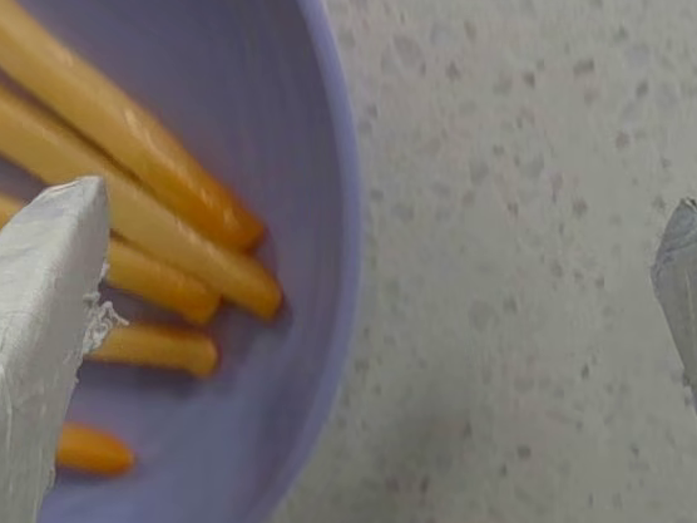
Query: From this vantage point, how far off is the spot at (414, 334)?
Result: Roughly 16.6 centimeters
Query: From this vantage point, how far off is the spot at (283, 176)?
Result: Roughly 14.8 centimeters
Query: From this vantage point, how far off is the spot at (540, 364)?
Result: Roughly 16.8 centimeters
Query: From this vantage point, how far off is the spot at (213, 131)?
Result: Roughly 14.9 centimeters
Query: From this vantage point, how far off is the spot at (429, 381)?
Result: Roughly 17.0 centimeters
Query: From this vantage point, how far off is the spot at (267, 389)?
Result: Roughly 15.7 centimeters
